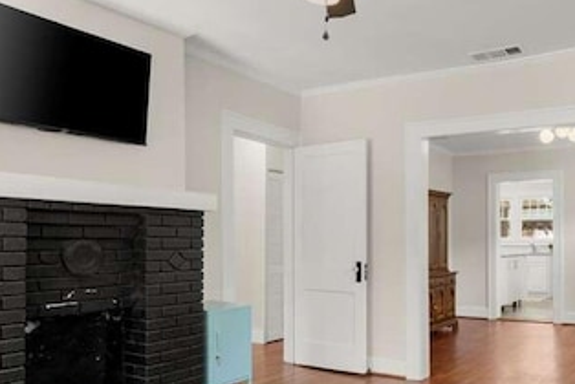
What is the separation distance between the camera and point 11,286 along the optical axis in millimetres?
3040

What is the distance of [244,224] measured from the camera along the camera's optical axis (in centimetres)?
648

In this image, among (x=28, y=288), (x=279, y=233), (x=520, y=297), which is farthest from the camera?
(x=520, y=297)

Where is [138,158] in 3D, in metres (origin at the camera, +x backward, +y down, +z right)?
(-3.89, -0.20, -0.93)

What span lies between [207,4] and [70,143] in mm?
1167

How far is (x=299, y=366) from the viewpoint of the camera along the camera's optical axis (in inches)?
203

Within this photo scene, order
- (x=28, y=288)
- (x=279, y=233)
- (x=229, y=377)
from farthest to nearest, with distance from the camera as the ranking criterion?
(x=279, y=233) > (x=229, y=377) > (x=28, y=288)

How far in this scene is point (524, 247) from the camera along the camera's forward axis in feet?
31.2

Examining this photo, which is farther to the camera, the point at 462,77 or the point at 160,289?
the point at 462,77

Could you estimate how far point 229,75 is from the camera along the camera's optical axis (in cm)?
475

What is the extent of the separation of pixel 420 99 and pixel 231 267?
2.13 meters

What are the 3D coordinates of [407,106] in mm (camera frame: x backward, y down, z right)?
(-4725, -744, 1067)

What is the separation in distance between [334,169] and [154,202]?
1.91 meters

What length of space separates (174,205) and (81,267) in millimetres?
649

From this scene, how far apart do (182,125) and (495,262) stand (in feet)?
18.0

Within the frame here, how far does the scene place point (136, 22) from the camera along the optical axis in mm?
3895

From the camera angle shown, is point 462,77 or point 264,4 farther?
point 462,77

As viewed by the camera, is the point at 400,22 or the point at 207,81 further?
the point at 207,81

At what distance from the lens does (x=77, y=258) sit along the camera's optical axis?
3470 mm

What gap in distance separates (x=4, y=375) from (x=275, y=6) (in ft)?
8.20

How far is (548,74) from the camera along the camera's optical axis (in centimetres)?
392

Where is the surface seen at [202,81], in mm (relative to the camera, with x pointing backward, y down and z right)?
(-4530, -838, -609)

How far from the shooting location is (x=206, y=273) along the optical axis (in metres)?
4.40
